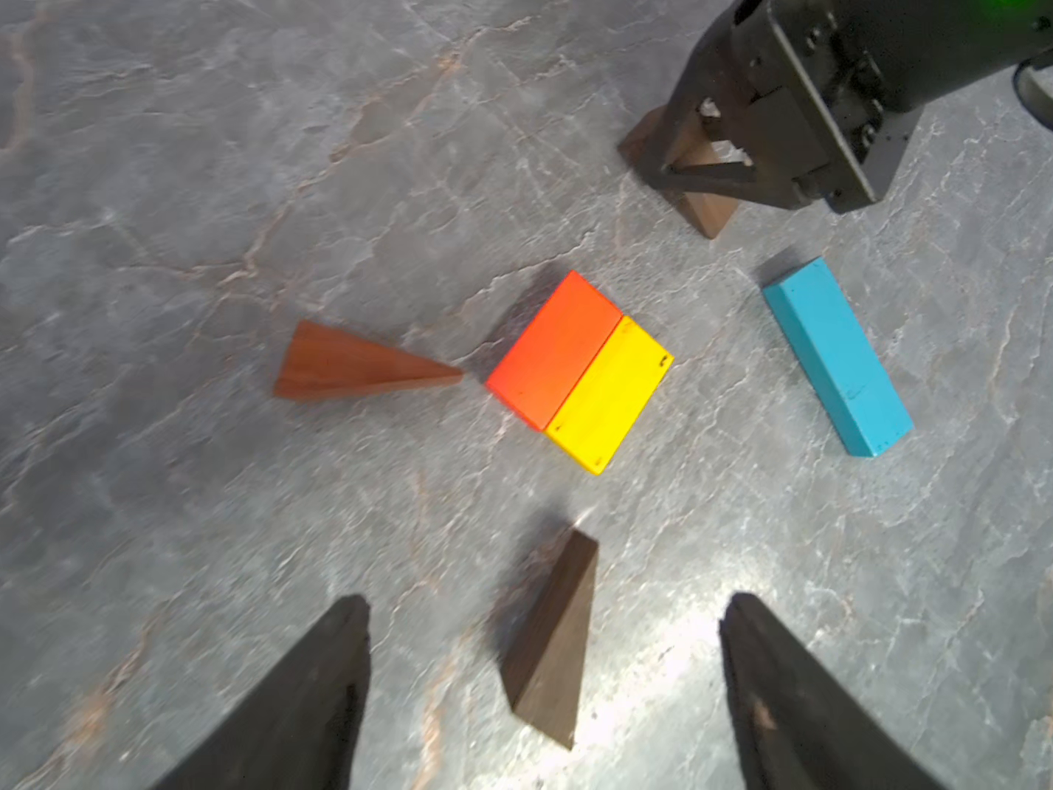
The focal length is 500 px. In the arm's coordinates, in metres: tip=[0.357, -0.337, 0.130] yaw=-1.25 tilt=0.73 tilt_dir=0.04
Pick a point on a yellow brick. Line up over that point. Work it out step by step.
Yellow brick: at (592, 422)
Where the gripper would land: (473, 538)
Gap right in the image ≈ 0.046 m
Gap up in the image ≈ 0.043 m
Image right, in the arm's axes = (cos(yaw), sin(yaw)) = (cos(-1.25), sin(-1.25)) = (0.315, -0.949)
Image up, in the arm's axes = (-sin(yaw), cos(yaw)) = (0.949, 0.315)
Move = gap right · image right + gap up · image up = 0.046 · (0.315, -0.949) + 0.043 · (0.949, 0.315) = (0.055, -0.030) m
Target = tip + move = (0.357, -0.337) + (0.055, -0.030) = (0.412, -0.367) m
Distance to move = √(0.055² + (-0.030)²) = 0.063 m
Lined up already (within 0.02 m)? 0.063 ≥ 0.02, so no
